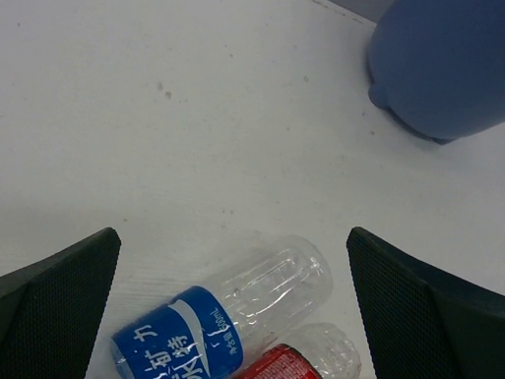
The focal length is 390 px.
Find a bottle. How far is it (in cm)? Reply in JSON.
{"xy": [194, 342], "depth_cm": 23.6}
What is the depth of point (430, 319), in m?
0.08
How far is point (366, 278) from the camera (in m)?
0.13
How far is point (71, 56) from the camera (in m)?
0.34
